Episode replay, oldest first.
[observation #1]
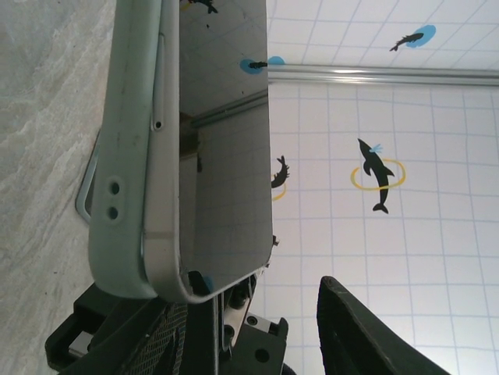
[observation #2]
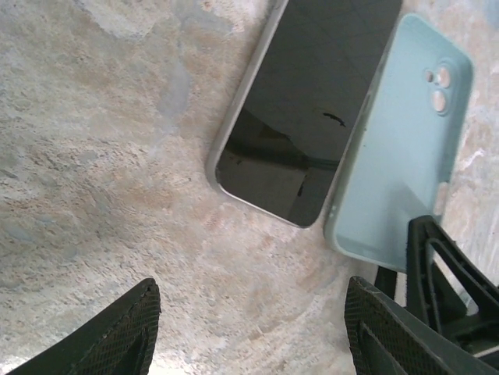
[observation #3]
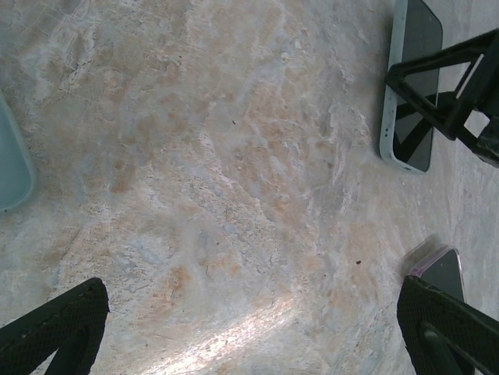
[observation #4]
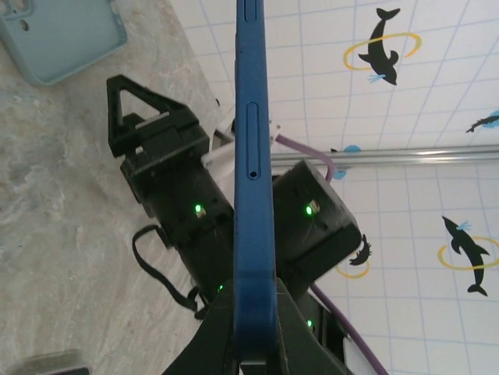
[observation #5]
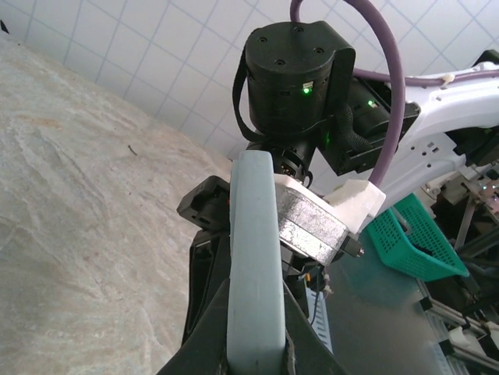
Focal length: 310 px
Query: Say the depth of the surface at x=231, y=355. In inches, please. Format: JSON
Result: {"result_in": 2.3}
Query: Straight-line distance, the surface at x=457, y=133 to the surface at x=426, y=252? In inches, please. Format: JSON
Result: {"result_in": 24.9}
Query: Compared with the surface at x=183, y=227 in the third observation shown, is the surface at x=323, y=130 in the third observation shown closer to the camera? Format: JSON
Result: {"result": false}
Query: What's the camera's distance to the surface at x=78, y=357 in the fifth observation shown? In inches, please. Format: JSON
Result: {"result_in": 11.7}
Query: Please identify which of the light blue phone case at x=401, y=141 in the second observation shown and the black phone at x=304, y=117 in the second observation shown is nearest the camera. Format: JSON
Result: {"result": "black phone"}
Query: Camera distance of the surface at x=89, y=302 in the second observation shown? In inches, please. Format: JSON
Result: {"result_in": 4.1}
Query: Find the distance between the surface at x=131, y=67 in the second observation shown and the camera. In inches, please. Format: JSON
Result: {"result_in": 4.0}
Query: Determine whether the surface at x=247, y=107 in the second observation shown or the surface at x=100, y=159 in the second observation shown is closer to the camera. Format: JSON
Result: {"result": "surface at x=100, y=159 in the second observation shown"}
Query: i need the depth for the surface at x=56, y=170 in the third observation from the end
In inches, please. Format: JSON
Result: {"result_in": 5.4}
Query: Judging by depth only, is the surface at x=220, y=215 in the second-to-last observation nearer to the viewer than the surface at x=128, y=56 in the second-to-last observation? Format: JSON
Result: {"result": true}
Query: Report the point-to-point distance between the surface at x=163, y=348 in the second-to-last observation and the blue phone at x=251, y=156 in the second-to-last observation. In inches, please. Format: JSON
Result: {"result_in": 17.5}
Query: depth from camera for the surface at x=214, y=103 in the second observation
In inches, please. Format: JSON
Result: {"result_in": 4.8}
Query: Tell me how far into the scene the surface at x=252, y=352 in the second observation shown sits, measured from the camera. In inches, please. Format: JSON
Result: {"result_in": 6.2}
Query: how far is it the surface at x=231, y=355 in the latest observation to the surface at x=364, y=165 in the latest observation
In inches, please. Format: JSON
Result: {"result_in": 9.3}
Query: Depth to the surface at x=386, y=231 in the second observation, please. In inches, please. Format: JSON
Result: {"result_in": 8.0}
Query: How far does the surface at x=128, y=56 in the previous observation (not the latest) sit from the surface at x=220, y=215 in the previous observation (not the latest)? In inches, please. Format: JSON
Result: {"result_in": 10.1}
